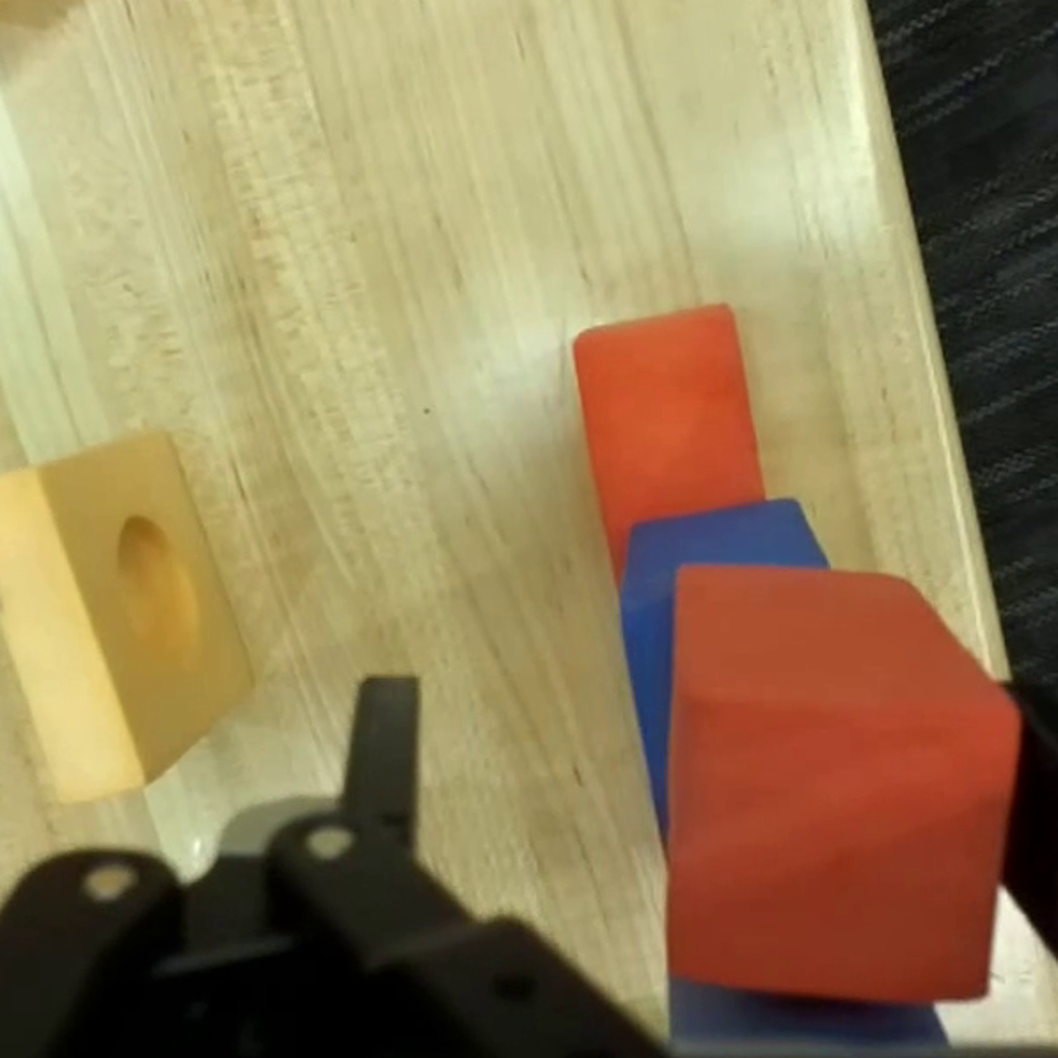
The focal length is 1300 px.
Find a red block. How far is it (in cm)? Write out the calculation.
Position in the image: (840, 710)
Opposite edges: (669, 778), (1011, 792)
Apparent size = √((1011 - 669)² + (792 - 778)²) = 342 px
True size ≈ 3.8 cm
Distance from the camera = focal length · true size / apparent size = 1300 · 3.8 / 342 = 14.4 cm
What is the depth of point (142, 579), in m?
0.323
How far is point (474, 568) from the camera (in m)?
0.342
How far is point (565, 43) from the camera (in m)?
0.310
